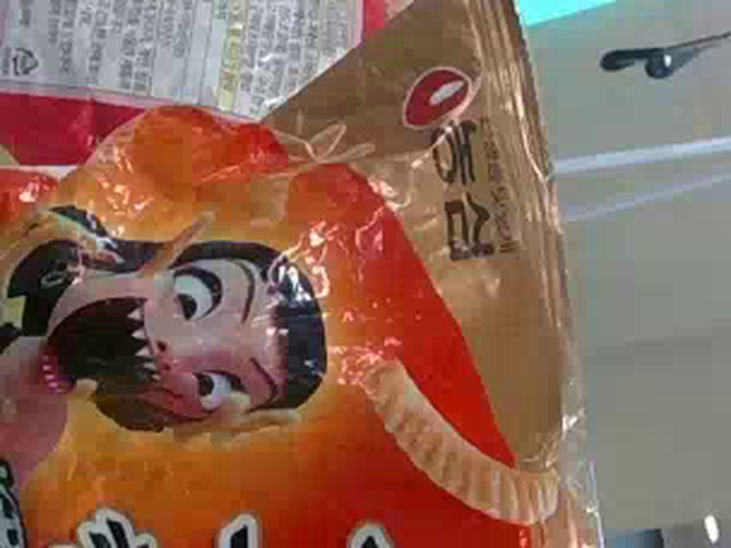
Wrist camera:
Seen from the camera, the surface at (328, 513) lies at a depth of 164 mm.
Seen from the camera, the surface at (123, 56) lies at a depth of 262 mm.
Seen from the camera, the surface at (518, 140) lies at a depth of 179 mm.
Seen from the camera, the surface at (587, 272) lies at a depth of 1423 mm.
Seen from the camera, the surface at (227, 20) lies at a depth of 271 mm.
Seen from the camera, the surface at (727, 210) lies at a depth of 1422 mm.
